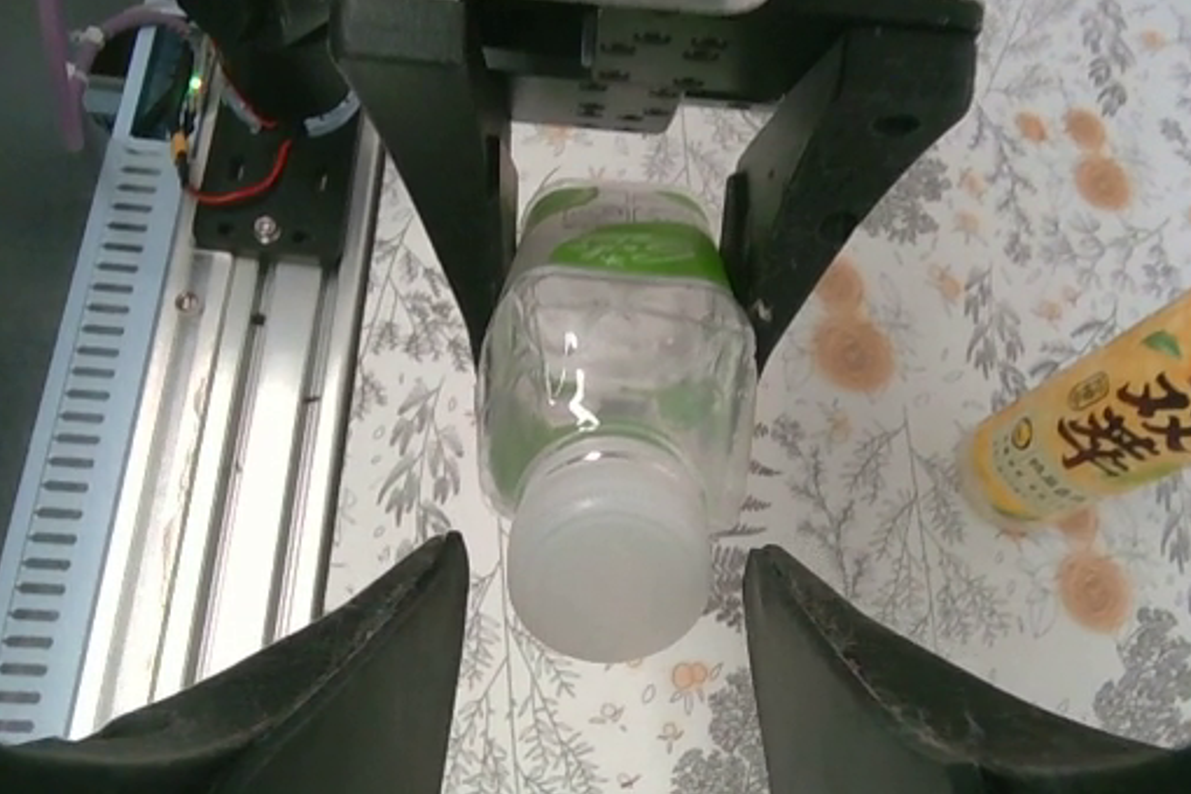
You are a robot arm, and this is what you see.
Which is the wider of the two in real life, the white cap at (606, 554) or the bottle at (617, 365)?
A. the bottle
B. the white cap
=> A
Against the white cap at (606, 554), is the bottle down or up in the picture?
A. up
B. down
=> A
